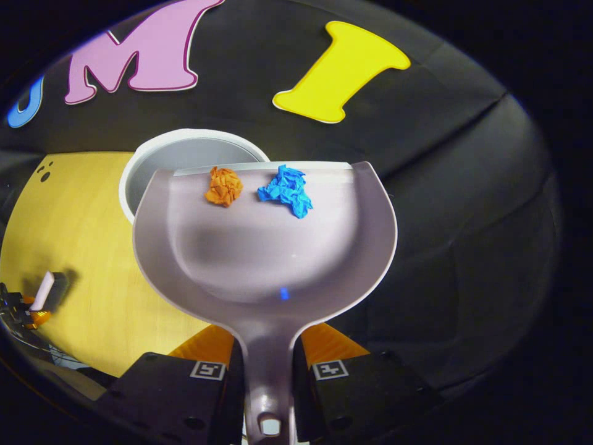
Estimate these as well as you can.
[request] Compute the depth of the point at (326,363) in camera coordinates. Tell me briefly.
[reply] Depth: 2.7 inches.
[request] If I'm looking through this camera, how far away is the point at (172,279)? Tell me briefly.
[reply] Somewhere near 4.8 inches.
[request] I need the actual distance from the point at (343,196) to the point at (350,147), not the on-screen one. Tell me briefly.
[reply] It's about 13.9 inches.
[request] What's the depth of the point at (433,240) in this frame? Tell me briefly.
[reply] Close to 19.0 inches.
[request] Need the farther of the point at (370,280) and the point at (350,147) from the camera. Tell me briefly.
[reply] Farther: the point at (350,147)
